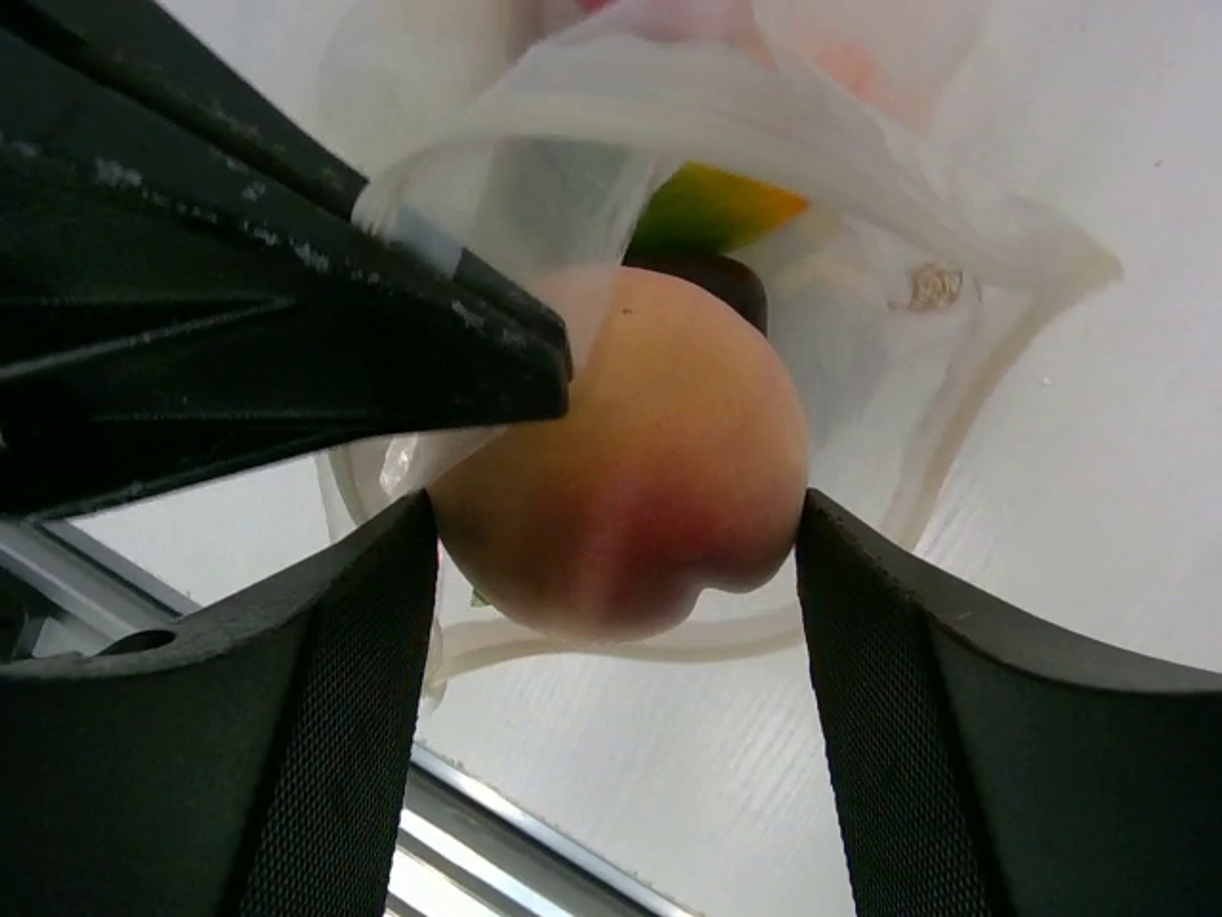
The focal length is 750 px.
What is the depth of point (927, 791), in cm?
8.5
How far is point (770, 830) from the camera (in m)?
0.29
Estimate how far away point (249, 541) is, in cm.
31.9
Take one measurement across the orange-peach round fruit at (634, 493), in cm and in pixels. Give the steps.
Real size ≈ 6.7 cm
Opposite edges: (522, 623), (767, 340)
Size in the image = √((767 − 522)² + (623 − 340)²) = 374 px
